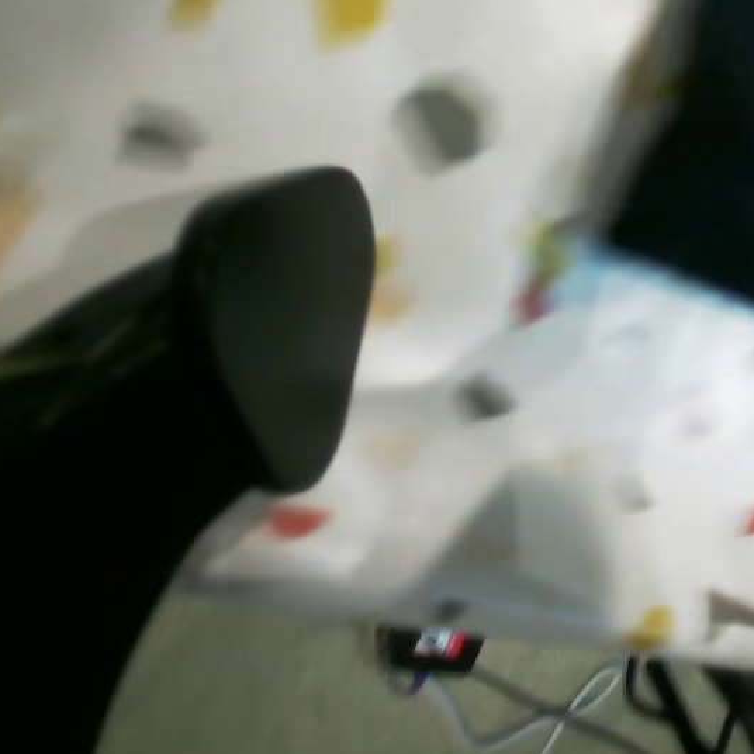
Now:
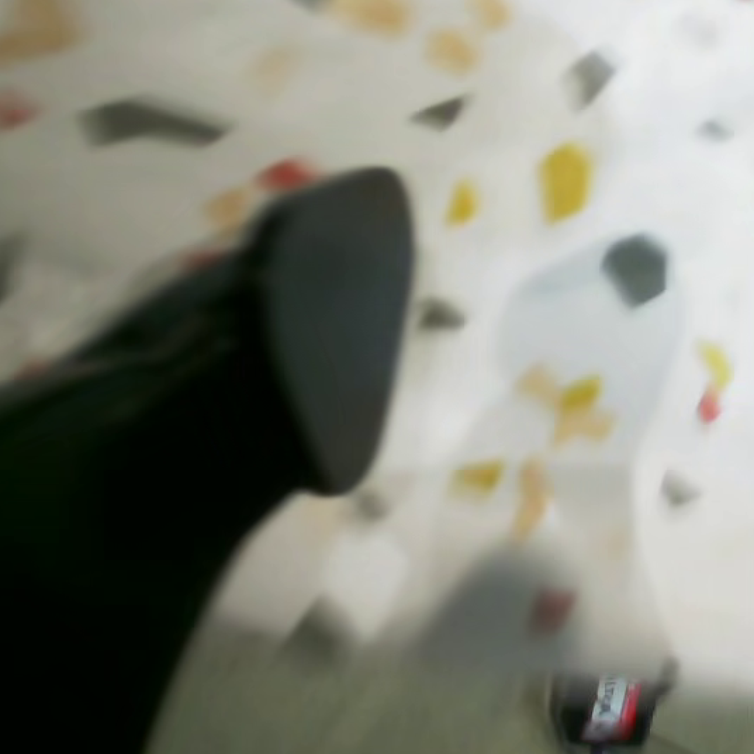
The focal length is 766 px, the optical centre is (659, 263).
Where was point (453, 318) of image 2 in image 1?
[185, 138]
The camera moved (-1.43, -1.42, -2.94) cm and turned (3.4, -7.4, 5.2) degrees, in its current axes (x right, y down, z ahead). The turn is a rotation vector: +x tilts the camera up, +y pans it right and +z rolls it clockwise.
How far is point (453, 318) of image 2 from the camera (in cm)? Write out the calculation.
Match in image 1: (185, 138)
Lens distortion: small
With the camera's turn undone = (185, 138) rotated by (-3.4, 7.4, -5.2) degrees = (308, 227)
Shift in x = 308 − 453 = -145 px
Pixels from centre = 308 − 659 = -351 px
Depth = (focal length × move right − pixels from centre × move ahead) ÷ shift = (766 × (-1.43) − (-351) × (-2.94)) ÷ (-145) = (-1095.38 − 1031.94) ÷ (-145) = -2127.32 ÷ (-145) = 14.7 cm
